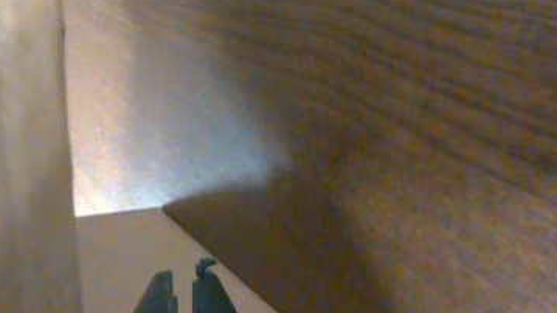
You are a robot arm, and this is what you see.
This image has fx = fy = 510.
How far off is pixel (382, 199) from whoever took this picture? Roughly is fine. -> 16 cm.
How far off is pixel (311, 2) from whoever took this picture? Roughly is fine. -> 18 cm.
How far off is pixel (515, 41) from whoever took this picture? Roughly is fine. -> 13 cm.
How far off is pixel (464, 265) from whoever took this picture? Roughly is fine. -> 14 cm.
